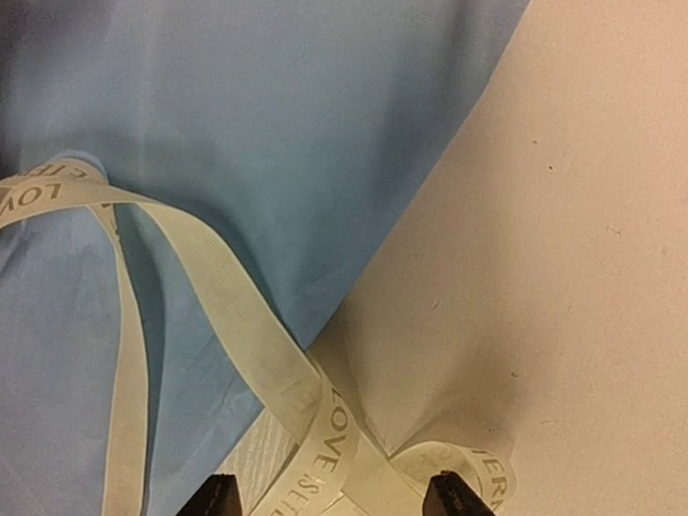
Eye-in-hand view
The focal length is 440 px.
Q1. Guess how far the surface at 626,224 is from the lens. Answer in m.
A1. roughly 0.17 m

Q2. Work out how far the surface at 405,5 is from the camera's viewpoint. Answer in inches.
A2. roughly 6 in

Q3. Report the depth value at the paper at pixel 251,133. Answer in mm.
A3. roughly 158 mm

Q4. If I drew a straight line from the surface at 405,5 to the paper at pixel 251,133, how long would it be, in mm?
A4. roughly 82 mm

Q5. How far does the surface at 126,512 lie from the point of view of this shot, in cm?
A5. roughly 15 cm

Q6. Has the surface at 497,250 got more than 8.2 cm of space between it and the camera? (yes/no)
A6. yes

